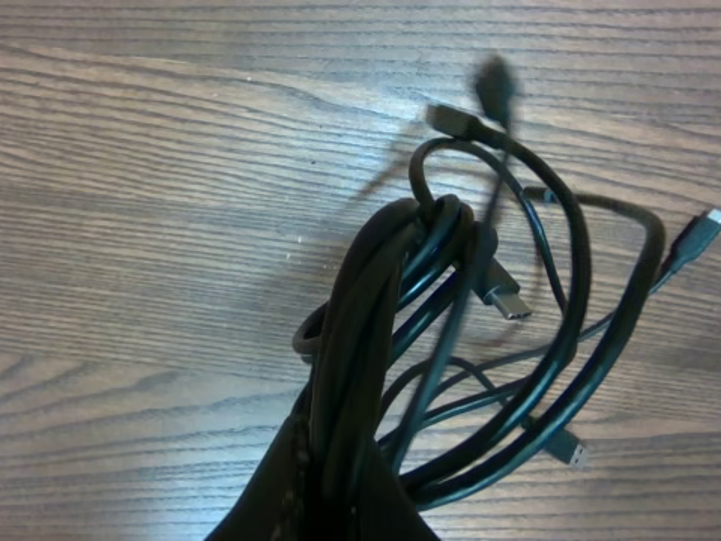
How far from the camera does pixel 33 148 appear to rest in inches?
9.76

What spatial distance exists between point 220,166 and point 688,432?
305 millimetres

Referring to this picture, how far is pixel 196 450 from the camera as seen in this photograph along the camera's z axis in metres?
0.267

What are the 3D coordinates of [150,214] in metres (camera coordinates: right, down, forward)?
(-0.113, -0.030, 0.255)

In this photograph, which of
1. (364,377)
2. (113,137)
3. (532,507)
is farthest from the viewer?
(532,507)

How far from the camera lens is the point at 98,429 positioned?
262 mm

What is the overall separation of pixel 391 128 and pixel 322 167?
0.042 meters

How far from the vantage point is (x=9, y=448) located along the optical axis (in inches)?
10.20

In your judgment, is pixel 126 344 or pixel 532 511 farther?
pixel 532 511

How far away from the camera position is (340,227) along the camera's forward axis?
0.264 meters

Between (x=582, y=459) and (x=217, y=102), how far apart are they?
284 mm

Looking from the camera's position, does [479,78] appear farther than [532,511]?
No

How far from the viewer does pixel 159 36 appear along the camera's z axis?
0.816ft

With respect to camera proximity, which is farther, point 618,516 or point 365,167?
point 618,516

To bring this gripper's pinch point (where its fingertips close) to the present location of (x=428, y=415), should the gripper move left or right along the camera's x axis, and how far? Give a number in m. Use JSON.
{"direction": "right", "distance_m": 0.044}

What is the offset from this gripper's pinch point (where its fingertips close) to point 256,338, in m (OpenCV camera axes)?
(-0.051, 0.004, 0.170)

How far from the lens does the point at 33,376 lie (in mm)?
257

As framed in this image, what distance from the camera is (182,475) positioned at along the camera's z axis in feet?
0.880

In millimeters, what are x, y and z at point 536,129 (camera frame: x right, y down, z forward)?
(95, -76, 268)

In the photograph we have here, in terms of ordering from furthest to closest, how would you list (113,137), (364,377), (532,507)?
(532,507)
(113,137)
(364,377)

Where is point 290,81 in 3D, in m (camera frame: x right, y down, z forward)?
(-0.037, -0.100, 0.256)

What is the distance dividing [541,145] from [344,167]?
0.107 m

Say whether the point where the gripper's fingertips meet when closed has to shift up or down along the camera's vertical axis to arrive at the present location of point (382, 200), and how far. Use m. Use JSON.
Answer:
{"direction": "up", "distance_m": 0.072}

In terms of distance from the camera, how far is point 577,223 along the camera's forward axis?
0.271 meters

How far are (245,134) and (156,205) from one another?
6.1 cm

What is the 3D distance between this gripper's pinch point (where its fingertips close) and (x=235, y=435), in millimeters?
194

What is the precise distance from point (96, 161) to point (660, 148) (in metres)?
0.305
